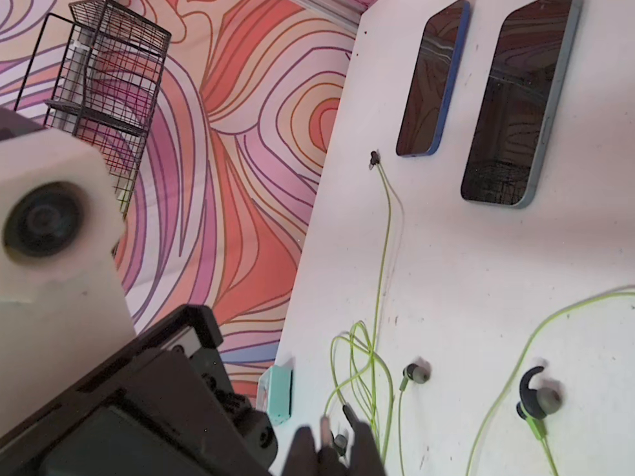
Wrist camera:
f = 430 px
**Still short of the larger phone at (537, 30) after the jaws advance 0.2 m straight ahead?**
yep

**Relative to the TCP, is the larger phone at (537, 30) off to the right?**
yep

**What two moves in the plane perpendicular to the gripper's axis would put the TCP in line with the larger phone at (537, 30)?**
0.146 m to the right, then 0.050 m up

